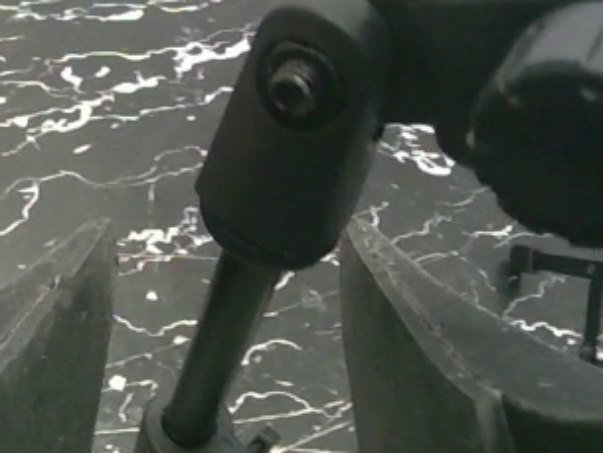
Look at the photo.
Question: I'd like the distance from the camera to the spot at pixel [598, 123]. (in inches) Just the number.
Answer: 2.7

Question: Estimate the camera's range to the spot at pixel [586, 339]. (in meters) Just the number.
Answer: 0.403

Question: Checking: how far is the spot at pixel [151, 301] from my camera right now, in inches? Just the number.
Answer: 14.7

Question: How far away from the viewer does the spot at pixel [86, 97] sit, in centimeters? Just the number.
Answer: 44.9

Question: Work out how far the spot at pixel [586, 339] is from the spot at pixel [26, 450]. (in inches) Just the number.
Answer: 14.2

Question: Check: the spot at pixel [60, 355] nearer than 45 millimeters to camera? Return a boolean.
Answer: False

